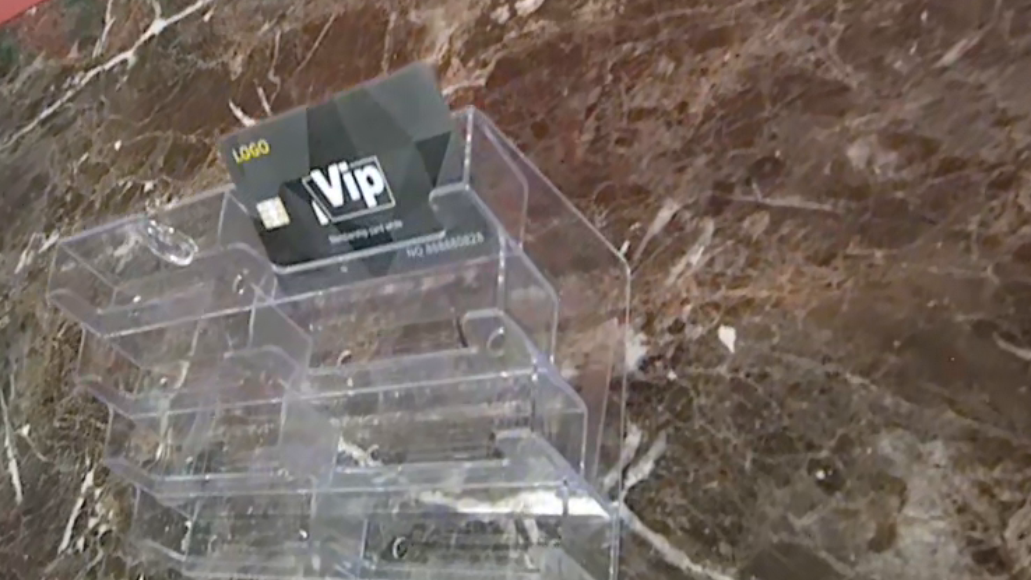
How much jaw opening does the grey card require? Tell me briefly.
4.4 centimeters, roughly.

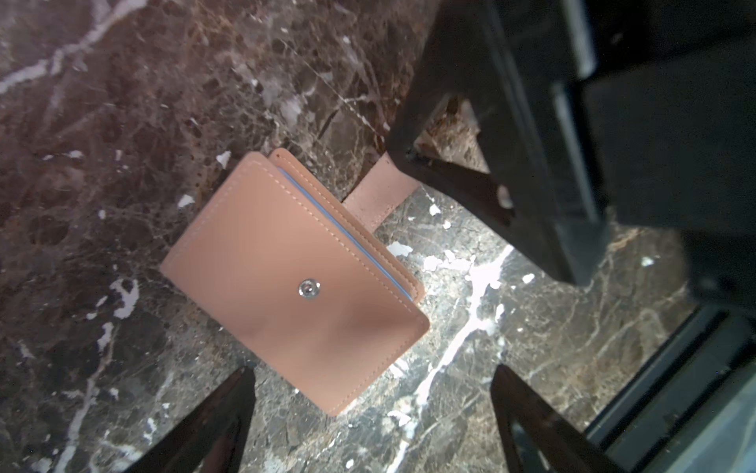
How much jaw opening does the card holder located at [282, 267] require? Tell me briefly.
10.4 centimeters, roughly.

